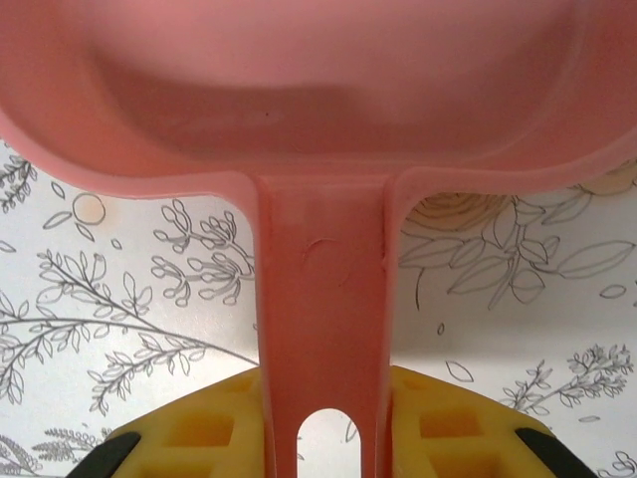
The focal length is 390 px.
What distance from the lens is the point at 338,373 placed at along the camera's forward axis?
0.075 metres

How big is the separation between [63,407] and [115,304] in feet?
0.134

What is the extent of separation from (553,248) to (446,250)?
0.029 meters

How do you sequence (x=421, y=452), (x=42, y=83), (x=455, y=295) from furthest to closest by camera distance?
(x=455, y=295) → (x=42, y=83) → (x=421, y=452)

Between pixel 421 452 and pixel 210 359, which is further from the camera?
pixel 210 359

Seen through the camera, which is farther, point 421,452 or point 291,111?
point 291,111

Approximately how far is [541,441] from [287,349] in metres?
0.046

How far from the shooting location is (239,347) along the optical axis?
0.113m

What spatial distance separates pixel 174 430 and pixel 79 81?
84 millimetres

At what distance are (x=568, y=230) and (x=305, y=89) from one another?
0.258 feet

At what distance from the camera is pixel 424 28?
94 millimetres

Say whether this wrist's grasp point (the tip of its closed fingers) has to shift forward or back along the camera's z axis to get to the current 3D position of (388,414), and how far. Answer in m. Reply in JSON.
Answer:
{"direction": "back", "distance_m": 0.019}

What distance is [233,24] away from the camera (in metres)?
0.096

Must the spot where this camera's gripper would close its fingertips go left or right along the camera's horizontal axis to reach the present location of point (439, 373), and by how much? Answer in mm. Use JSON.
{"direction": "right", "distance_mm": 33}

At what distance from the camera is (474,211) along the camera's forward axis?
0.335 feet

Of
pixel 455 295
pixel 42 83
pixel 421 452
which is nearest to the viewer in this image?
pixel 421 452

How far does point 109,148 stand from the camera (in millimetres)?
90

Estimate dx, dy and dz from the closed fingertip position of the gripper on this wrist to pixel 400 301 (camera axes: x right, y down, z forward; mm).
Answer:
(21, -18, 15)

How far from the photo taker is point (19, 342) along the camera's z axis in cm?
11.5

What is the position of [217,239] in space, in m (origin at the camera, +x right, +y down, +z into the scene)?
(-0.028, 0.000, 0.106)

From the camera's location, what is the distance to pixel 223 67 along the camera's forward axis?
98 millimetres

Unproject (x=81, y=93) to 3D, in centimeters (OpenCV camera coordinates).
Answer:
(-5.9, -3.5, 9.4)

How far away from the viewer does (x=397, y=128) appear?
0.099 metres

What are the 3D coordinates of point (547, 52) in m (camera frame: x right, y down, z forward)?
(0.055, -0.046, 0.094)

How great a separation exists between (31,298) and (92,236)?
28 mm

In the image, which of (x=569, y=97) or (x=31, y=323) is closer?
(x=569, y=97)

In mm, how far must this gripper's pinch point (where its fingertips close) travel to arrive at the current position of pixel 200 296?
44
